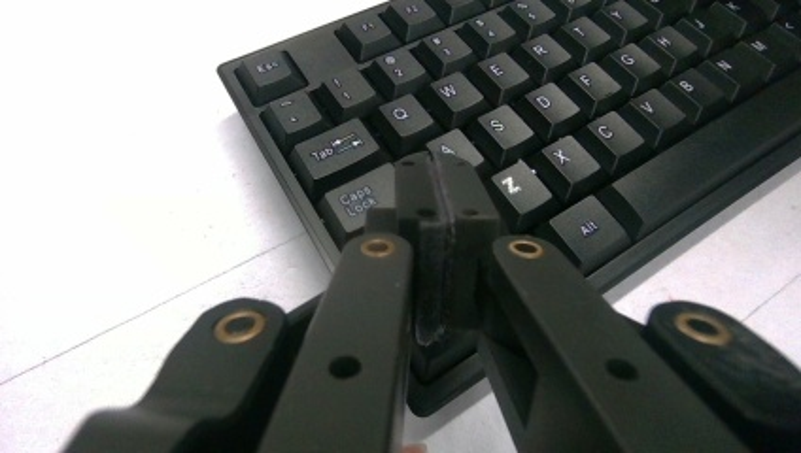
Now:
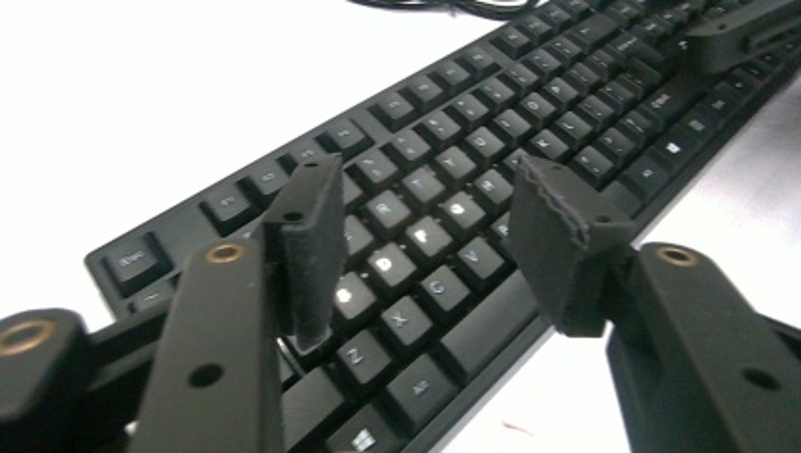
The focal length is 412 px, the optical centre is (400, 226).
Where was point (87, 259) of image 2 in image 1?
[219, 69]
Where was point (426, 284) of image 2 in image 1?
[592, 127]
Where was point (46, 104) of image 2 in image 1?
out of view
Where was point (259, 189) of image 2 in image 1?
[403, 19]
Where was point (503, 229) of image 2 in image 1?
[684, 85]
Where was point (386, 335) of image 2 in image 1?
[544, 172]
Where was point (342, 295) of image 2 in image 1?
[496, 125]
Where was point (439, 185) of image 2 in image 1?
[605, 35]
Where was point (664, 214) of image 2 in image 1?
out of view
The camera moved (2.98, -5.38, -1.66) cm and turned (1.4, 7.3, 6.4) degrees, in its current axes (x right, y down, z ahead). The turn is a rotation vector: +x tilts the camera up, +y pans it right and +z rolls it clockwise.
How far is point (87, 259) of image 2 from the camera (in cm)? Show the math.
Same point in image 1: (219, 69)
Lens distortion: small
Without the rotation = (219, 69) rotated by (-1.4, -7.3, -6.4) degrees = (137, 95)
Shift in y = 95 - 259 = -164 px
Pixels from centre = 95 - 226 = -131 px
Depth = (focal length * move down - pixels from centre * move ahead) / shift = (412 * (-5.38) - (-131) * (-1.66)) / (-164) = (-2216.56 - 217.46) / (-164) = -2434.02 / (-164) = 14.8 cm
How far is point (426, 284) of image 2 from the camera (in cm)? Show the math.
Same point in image 1: (592, 127)
Lens distortion: small
Without the rotation = (592, 127) rotated by (-1.4, -7.3, -6.4) degrees = (520, 125)
Shift in y = 125 - 284 = -159 px
Pixels from centre = 125 - 226 = -101 px
Depth = (focal length * move down - pixels from centre * move ahead) / shift = (412 * (-5.38) - (-101) * (-1.66)) / (-159) = (-2216.56 - 167.66) / (-159) = -2384.22 / (-159) = 15.0 cm
